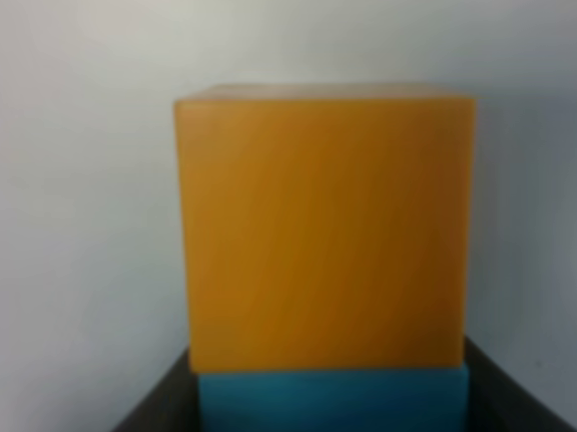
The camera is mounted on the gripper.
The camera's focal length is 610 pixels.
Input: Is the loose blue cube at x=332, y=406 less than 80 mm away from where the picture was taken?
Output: no
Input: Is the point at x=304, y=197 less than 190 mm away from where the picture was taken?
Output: yes
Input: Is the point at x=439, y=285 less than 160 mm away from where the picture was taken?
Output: yes
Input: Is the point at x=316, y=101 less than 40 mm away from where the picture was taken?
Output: no
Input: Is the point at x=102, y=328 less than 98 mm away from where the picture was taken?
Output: no
